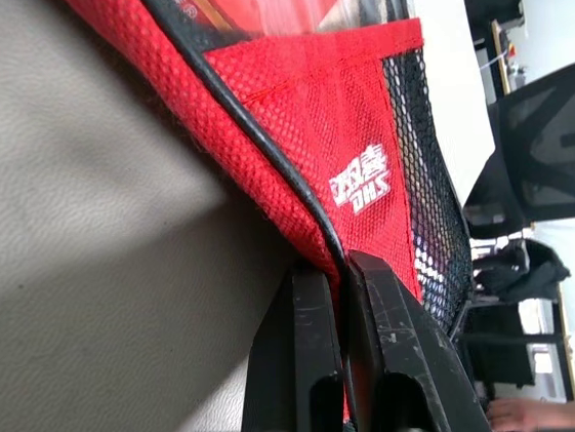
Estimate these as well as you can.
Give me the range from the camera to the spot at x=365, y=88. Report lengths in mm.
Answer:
Around 135 millimeters.
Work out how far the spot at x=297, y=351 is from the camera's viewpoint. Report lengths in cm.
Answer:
Looks like 6.2 centimeters.
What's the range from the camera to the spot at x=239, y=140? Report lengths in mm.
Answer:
70 millimeters from the camera.
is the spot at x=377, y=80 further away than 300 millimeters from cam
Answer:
no
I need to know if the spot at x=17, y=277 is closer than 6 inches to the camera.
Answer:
yes
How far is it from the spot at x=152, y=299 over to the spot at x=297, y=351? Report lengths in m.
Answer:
That's roughly 0.036 meters.
